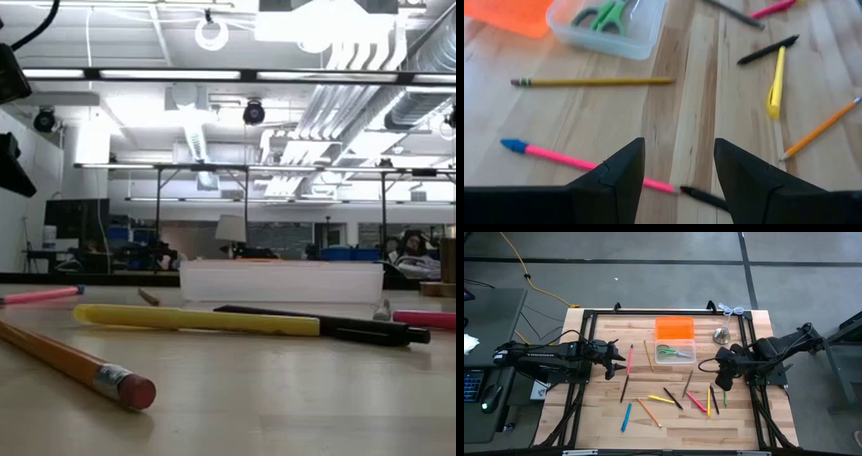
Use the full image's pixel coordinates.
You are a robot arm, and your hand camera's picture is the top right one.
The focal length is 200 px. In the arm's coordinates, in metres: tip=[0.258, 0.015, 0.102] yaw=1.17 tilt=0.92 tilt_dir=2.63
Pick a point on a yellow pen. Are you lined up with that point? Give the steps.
Yellow pen: at (775, 84)
Spot straight below the gripper: (660, 189)
Gap right in the picture ≈ 0.159 m
Gap up in the picture ≈ 0.142 m
Picture right, in the arm's axes = (cos(yaw), sin(yaw)) = (cos(1.17), sin(1.17)) = (0.390, 0.921)
Picture up, in the arm's axes = (-sin(yaw), cos(yaw)) = (-0.921, 0.390)
Move = gap right × picture right + gap up × picture up = 0.159 × (0.390, 0.921) + 0.142 × (-0.921, 0.390) = (-0.069, 0.202) m
Target = tip + move = (0.258, 0.015) + (-0.069, 0.202) = (0.189, 0.217) m
Length of the move = √((-0.069)² + 0.202²) = 0.213 m
Lined up (within 0.02 m)? 0.213 ≥ 0.02, so no
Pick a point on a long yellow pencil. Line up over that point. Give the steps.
Long yellow pencil: at (591, 81)
Spot straight below the gripper: (660, 189)
Gap right in the picture ≈ -0.084 m
Gap up in the picture ≈ 0.119 m
Picture right, in the arm's axes = (cos(yaw), sin(yaw)) = (cos(1.17), sin(1.17)) = (0.390, 0.921)
Picture up, in the arm's axes = (-sin(yaw), cos(yaw)) = (-0.921, 0.390)
Move = gap right × picture right + gap up × picture up = -0.084 × (0.390, 0.921) + 0.119 × (-0.921, 0.390) = (-0.142, -0.031) m
Target = tip + move = (0.258, 0.015) + (-0.142, -0.031) = (0.116, -0.016) m
Length of the move = √((-0.142)² + (-0.031)²) = 0.145 m
Lined up before moving (within 0.02 m)? 0.145 ≥ 0.02, so no
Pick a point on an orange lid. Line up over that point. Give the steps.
Orange lid: at (514, 15)
Spot straight below the gripper: (660, 189)
Gap right in the picture ≈ -0.198 m
Gap up in the picture ≈ 0.208 m
Picture right, in the arm's axes = (cos(yaw), sin(yaw)) = (cos(1.17), sin(1.17)) = (0.390, 0.921)
Picture up, in the arm's axes = (-sin(yaw), cos(yaw)) = (-0.921, 0.390)
Move = gap right × picture right + gap up × picture up = -0.198 × (0.390, 0.921) + 0.208 × (-0.921, 0.390) = (-0.269, -0.101) m
Target = tip + move = (0.258, 0.015) + (-0.269, -0.101) = (-0.011, -0.086) m
Length of the move = √((-0.269)² + (-0.101)²) = 0.287 m
Lined up before moving (within 0.02 m)? 0.287 ≥ 0.02, so no
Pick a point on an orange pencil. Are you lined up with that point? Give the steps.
Orange pencil: at (818, 129)
Spot straight below the gripper: (660, 189)
Gap right in the picture ≈ 0.205 m
Gap up in the picture ≈ 0.078 m
Picture right, in the arm's axes = (cos(yaw), sin(yaw)) = (cos(1.17), sin(1.17)) = (0.390, 0.921)
Picture up, in the arm's axes = (-sin(yaw), cos(yaw)) = (-0.921, 0.390)
Move = gap right × picture right + gap up × picture up = 0.205 × (0.390, 0.921) + 0.078 × (-0.921, 0.390) = (0.008, 0.219) m
Target = tip + move = (0.258, 0.015) + (0.008, 0.219) = (0.266, 0.234) m
Length of the move = √(0.008² + 0.219²) = 0.219 m
Lined up (within 0.02 m)? 0.219 ≥ 0.02, so no
